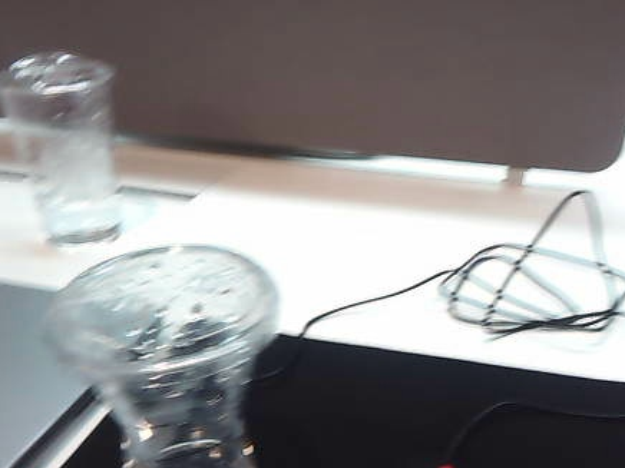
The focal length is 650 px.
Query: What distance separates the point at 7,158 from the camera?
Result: 822 millimeters.
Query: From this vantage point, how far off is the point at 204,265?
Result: 290 millimeters.
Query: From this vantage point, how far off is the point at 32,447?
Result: 346 millimeters.
